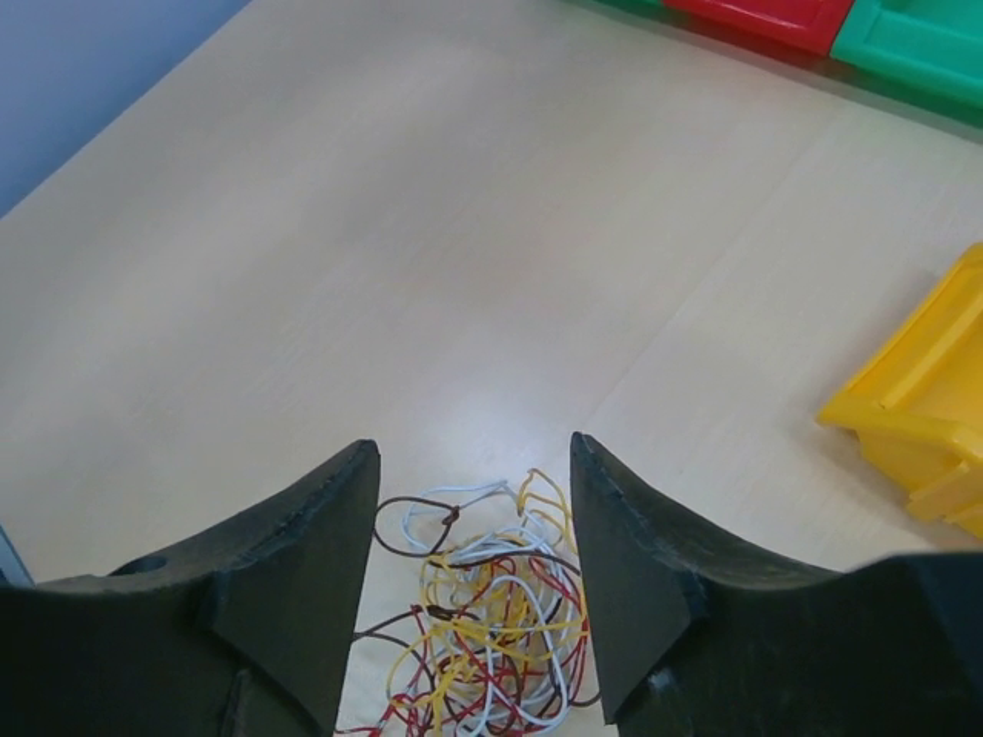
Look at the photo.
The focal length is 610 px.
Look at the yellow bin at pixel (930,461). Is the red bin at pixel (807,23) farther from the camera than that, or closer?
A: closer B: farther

B

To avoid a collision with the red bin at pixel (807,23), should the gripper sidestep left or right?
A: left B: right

A

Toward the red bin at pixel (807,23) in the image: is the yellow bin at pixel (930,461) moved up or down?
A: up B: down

A

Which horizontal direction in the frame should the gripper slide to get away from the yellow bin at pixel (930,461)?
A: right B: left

B

